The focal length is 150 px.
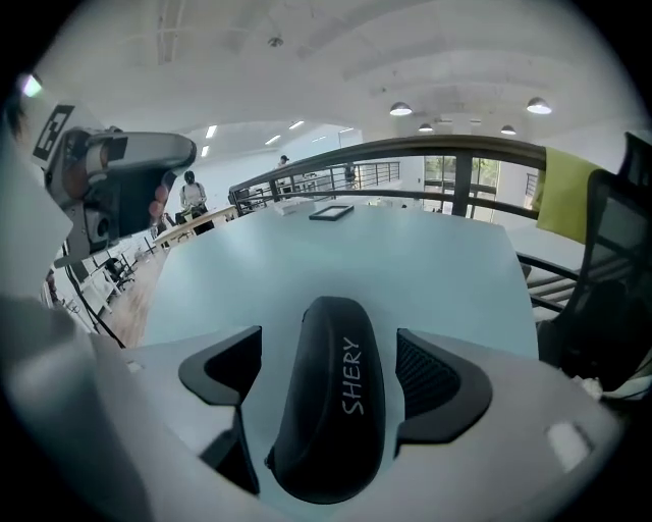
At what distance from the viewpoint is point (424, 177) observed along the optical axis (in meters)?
5.514

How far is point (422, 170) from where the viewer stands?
5312mm

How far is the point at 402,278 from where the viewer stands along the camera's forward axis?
222 millimetres

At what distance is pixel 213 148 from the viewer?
4328 millimetres

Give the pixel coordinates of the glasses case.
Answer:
(331, 408)

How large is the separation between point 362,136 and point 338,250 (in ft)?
19.749

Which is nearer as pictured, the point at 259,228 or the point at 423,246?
the point at 423,246

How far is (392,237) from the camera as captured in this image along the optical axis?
346mm

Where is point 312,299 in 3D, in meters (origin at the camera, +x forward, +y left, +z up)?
(0.218, 0.019, -0.066)

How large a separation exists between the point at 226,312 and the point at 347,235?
31.7cm

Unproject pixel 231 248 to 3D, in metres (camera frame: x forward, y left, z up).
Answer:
(0.458, 0.304, 0.018)

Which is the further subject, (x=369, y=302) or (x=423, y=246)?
(x=423, y=246)

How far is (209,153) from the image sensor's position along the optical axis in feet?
14.291

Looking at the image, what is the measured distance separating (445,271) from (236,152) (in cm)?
708.0

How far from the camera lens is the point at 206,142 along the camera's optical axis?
13.288 ft

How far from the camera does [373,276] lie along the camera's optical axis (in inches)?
9.41

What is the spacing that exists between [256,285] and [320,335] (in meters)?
0.202

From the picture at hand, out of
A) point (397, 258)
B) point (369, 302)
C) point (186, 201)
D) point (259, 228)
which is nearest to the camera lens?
point (369, 302)
